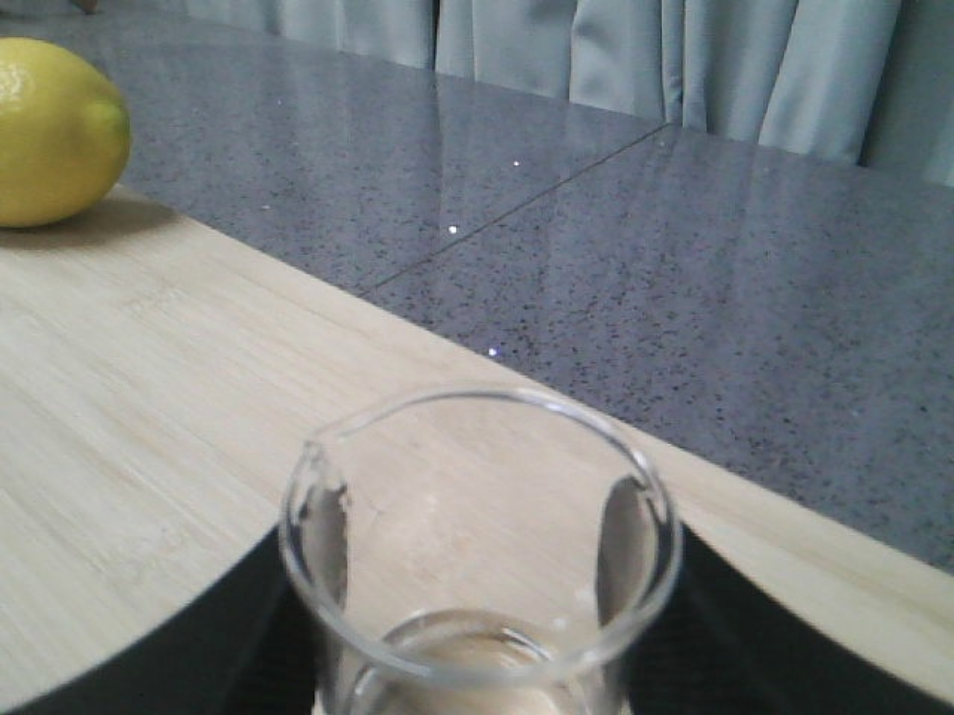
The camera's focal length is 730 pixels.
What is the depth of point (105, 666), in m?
0.070
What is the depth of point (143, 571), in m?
0.151
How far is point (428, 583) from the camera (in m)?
0.130
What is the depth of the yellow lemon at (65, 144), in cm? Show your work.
Physical span ≈ 5.9 cm
Endpoints: (65, 49), (65, 218)
Span in pixels = 218 - 49 = 169 px
Distance = focal length · physical span / span in pixels = 730 · 5.9 / 169 = 25.5 cm
